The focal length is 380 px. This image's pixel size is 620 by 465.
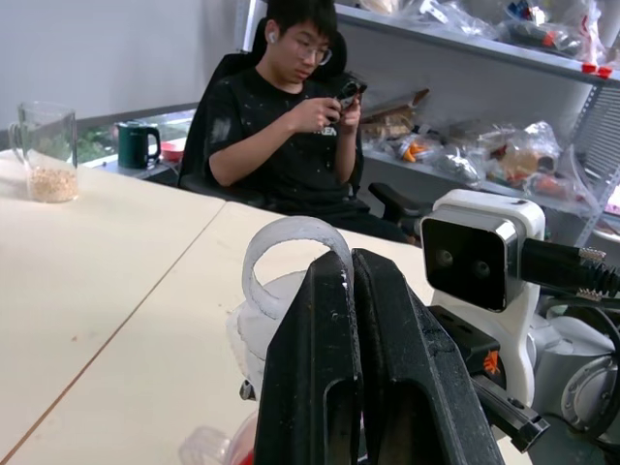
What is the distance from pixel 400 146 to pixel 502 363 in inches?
54.95

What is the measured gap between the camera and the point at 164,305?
1.274 ft

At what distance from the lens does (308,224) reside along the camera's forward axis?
0.096 meters

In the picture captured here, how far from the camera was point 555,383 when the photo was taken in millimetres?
230

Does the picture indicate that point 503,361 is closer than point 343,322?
No

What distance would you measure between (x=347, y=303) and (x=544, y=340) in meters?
0.205

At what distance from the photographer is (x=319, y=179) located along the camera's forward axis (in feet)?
3.538

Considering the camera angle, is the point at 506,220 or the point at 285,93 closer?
the point at 506,220

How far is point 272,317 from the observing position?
0.355 ft

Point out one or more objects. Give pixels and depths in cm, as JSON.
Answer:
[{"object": "seated person", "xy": [295, 125], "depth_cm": 94.8}]

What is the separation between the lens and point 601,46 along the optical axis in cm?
130.3

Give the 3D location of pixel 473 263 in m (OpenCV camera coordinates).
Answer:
(0.070, 0.013, 0.165)

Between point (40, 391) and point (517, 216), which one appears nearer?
point (517, 216)

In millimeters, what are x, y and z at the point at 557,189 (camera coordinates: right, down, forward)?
(912, -166, 1402)

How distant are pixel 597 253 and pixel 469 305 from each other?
60 mm

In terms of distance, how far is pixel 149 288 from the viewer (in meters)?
0.408

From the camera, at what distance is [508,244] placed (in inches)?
5.90

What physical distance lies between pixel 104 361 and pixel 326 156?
85.9 cm
